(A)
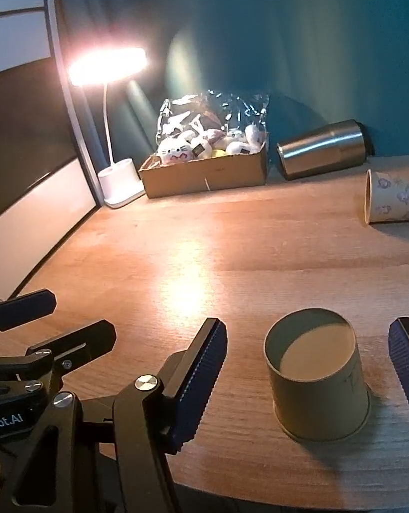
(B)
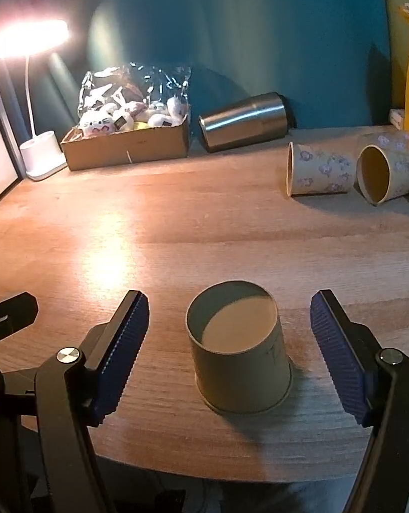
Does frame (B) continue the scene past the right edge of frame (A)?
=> yes
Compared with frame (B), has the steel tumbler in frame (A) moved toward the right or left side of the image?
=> right
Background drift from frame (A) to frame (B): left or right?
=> left
